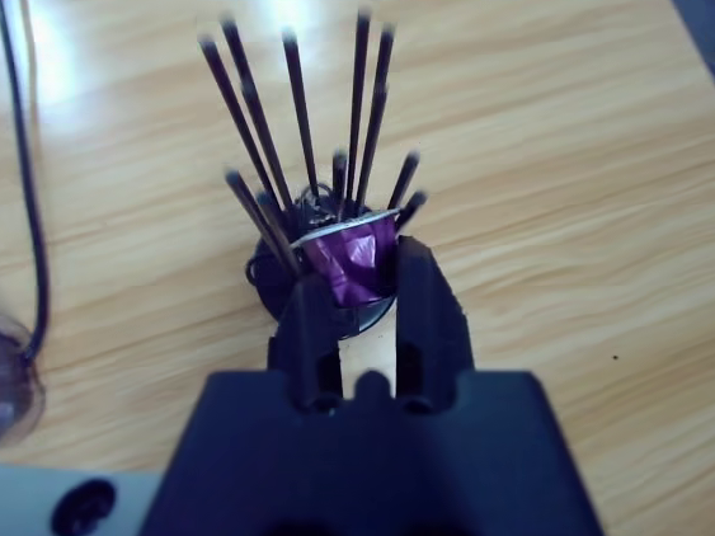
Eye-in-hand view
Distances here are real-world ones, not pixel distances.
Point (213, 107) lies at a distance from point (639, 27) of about 40.2 centimeters.
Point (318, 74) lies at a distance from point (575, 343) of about 30.5 centimeters.
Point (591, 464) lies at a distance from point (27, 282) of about 44.0 centimeters.
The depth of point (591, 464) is 26.9 centimeters.
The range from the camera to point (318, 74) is 32.7 centimeters.
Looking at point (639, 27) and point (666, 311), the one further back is point (639, 27).
